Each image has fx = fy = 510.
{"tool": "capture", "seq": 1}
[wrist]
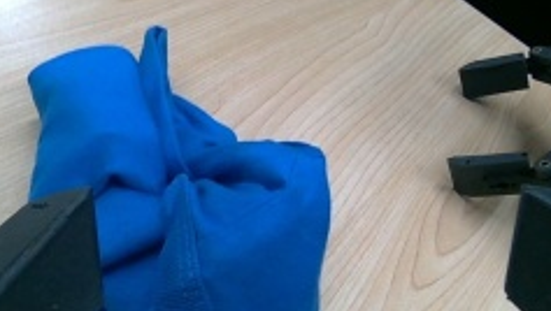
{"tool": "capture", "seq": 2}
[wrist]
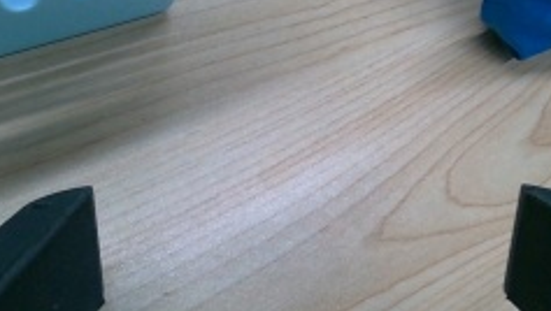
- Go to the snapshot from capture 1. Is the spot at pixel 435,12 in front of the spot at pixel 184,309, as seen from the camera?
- no
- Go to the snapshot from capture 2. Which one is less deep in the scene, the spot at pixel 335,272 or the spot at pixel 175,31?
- the spot at pixel 335,272
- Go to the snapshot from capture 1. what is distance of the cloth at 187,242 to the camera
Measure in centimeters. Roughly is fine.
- around 13 centimeters
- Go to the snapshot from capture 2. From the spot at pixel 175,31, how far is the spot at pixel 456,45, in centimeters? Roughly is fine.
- around 10 centimeters
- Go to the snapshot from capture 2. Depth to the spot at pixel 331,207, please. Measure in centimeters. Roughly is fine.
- around 14 centimeters
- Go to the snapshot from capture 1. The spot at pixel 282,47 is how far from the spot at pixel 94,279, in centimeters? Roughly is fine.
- around 25 centimeters
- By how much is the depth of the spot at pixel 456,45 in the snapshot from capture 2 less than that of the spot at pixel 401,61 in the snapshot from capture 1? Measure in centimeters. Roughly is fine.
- 17 centimeters
